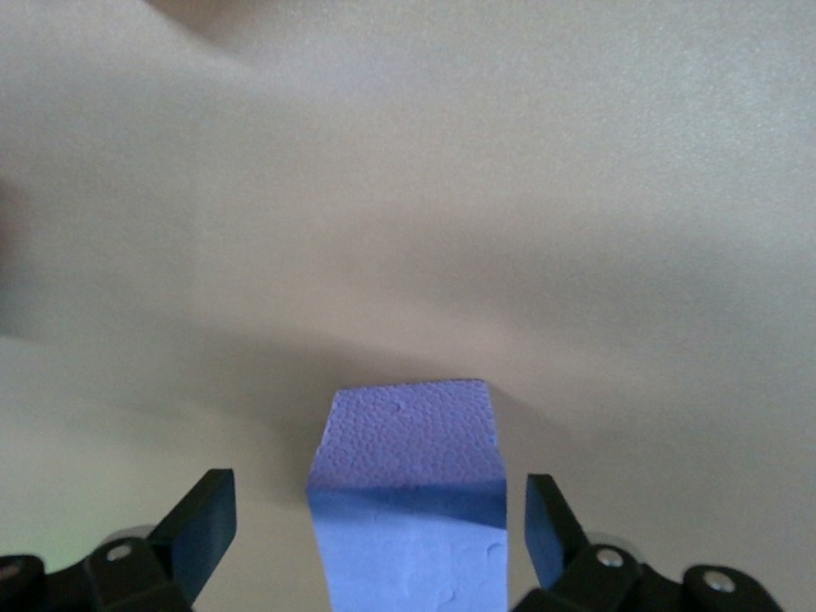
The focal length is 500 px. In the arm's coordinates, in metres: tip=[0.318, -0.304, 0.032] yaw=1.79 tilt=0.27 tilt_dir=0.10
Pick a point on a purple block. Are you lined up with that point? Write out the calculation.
Purple block: at (406, 490)
Going straight down, the gripper lands at: (381, 498)
Gap right in the picture ≈ 0.010 m
Gap up in the picture ≈ 0.017 m
Picture right, in the arm's axes = (cos(yaw), sin(yaw)) = (cos(1.79), sin(1.79)) = (-0.217, 0.976)
Picture up, in the arm's axes = (-sin(yaw), cos(yaw)) = (-0.976, -0.217)
Move = gap right × picture right + gap up × picture up = 0.010 × (-0.217, 0.976) + 0.017 × (-0.976, -0.217) = (-0.019, 0.006) m
New position = tip + move = (0.318, -0.304) + (-0.019, 0.006) = (0.299, -0.298) m
Distance to move = √((-0.019)² + 0.006²) = 0.01992 m
Lined up (within 0.02 m)? 0.01992 < 0.02, so yes
